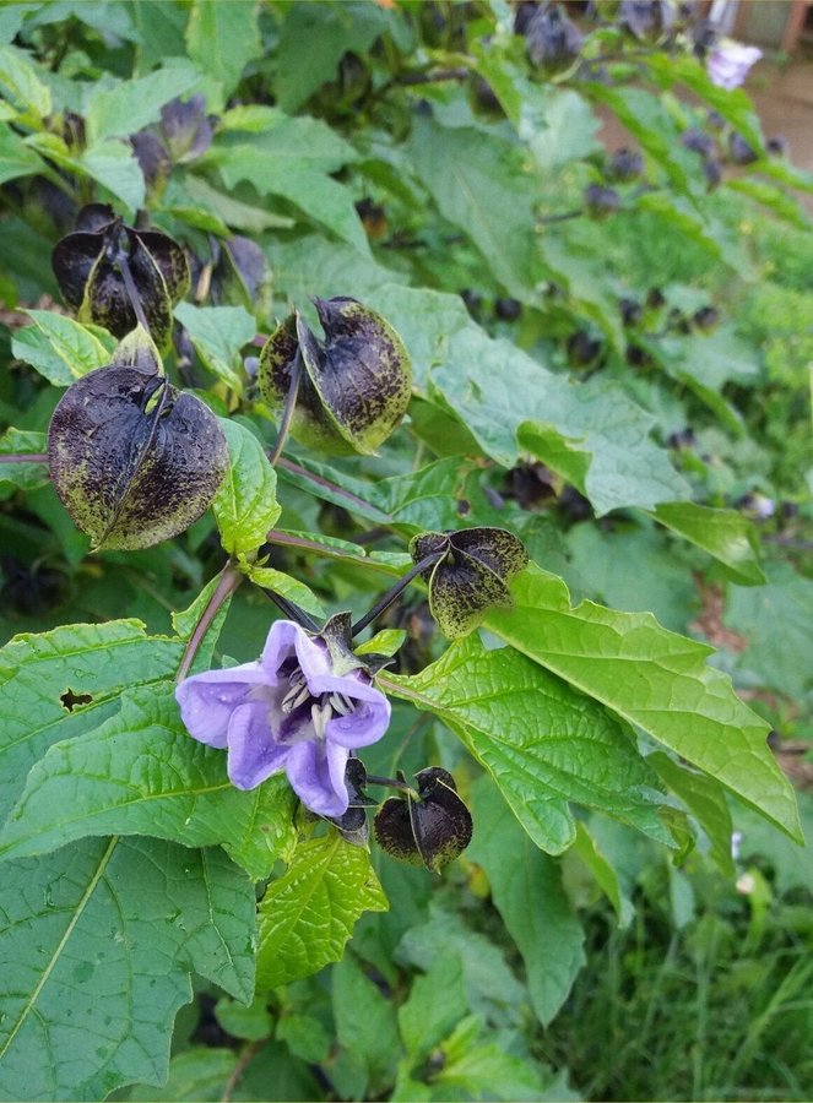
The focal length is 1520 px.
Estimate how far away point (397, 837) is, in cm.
27.2
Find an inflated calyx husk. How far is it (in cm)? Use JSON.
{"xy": [134, 450], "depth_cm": 25.6}
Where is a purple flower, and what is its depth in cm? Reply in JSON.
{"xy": [288, 716], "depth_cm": 24.6}
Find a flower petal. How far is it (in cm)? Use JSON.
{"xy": [215, 700], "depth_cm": 24.2}
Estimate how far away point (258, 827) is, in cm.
25.0
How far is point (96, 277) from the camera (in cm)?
30.9
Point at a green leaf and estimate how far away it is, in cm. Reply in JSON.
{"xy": [650, 686], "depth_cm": 26.8}
